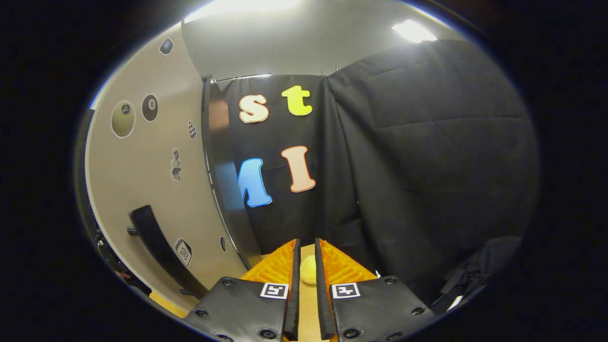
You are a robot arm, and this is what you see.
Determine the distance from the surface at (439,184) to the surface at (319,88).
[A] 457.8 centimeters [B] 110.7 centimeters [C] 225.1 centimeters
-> [B]
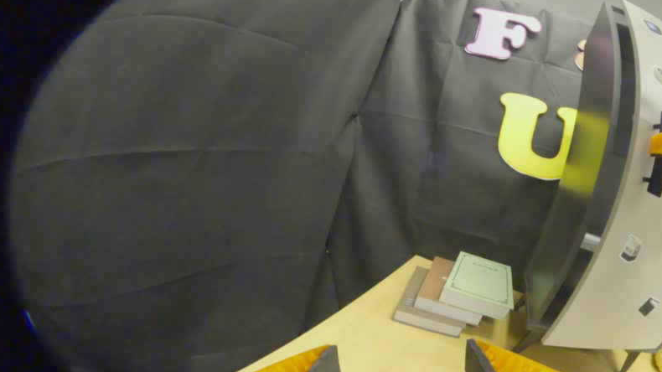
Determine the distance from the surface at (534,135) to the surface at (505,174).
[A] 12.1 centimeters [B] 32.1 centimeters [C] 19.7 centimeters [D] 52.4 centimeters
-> [C]
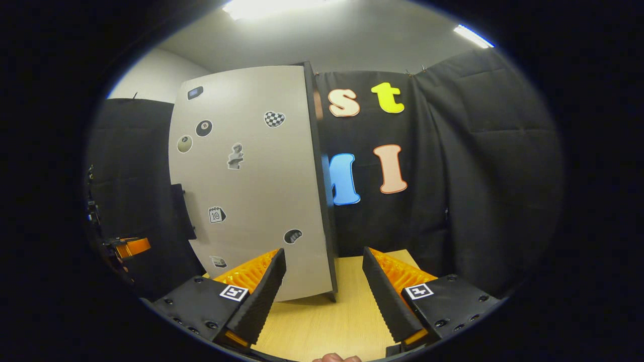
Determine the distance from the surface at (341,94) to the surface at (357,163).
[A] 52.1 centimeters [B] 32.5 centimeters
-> [A]
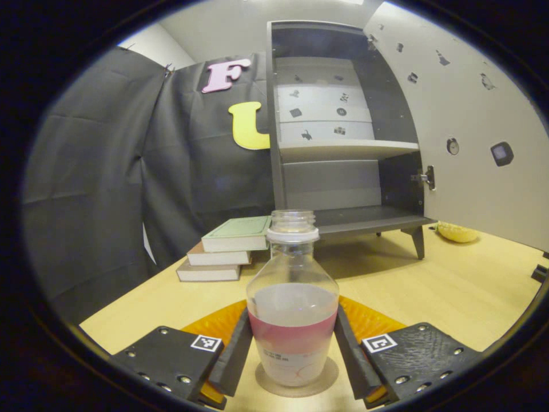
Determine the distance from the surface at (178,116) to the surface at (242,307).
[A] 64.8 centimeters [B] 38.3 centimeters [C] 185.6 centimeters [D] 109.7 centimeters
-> [D]
